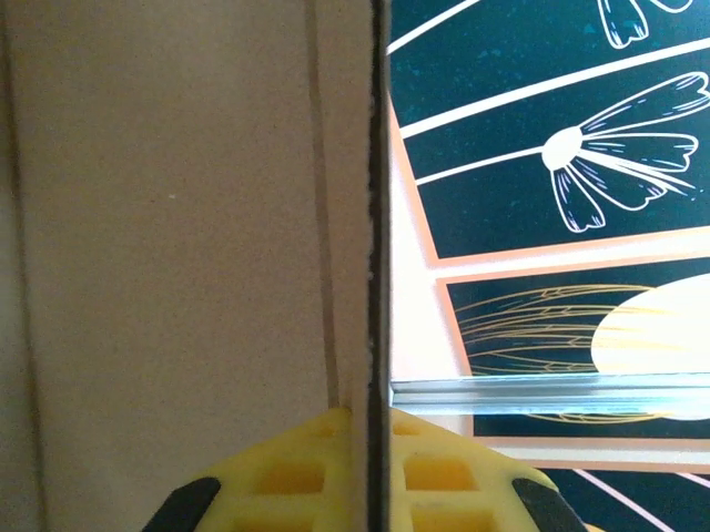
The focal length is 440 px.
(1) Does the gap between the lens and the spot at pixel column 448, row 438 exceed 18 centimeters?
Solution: No
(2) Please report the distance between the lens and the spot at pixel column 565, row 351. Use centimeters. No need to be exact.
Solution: 59 centimeters
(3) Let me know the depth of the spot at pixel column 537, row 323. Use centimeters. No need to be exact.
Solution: 56 centimeters
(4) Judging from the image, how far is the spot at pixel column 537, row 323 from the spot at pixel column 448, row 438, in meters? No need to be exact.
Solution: 0.53 meters
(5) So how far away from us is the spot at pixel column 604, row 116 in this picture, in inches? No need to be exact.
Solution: 14 inches
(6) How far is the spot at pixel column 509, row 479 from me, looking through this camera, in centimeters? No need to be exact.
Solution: 6 centimeters
